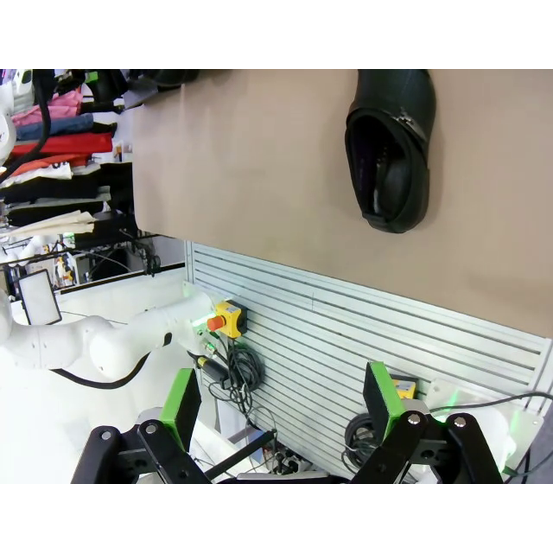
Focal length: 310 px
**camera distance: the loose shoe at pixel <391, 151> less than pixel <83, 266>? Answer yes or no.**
Yes

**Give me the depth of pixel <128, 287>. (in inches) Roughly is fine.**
45

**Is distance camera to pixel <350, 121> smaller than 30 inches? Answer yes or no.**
Yes

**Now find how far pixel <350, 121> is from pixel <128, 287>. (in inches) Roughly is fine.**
43

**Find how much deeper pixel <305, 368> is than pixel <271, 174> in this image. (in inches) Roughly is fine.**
10

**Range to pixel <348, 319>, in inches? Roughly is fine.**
25

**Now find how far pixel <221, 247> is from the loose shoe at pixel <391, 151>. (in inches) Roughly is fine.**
16

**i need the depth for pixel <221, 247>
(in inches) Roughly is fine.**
25

